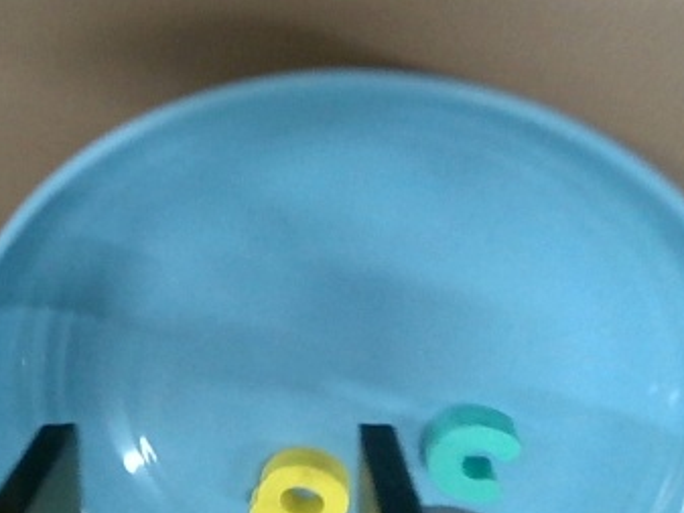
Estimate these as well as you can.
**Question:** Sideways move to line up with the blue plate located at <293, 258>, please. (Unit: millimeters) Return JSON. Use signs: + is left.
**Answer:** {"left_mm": -17}

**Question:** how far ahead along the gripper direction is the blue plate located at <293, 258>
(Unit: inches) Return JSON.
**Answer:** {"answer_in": 1.3}

